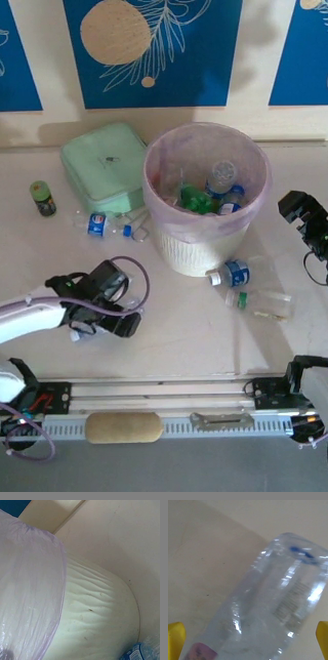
Prompt: Measure how far the bin at <92, 610> is from the gripper's fingertips. Measure in meters.
Response: The straight-line distance between the gripper tips and the bin at <92, 610> is 0.141 m.

Prompt: Distance and direction, both horizontal and vertical, from the gripper's aim to the blue-labelled bottle at <146, 652>? Measure in meters.
Response: In its own frame, the gripper should go toward the blue-labelled bottle at <146, 652> by 0.095 m to the right and 0.162 m down.

Prompt: L/R offset to the pink liner at <7, 583> from the tips? Measure in meters.
Response: Laterally, the pink liner at <7, 583> lies away from the gripper tips by 0.059 m to the left.

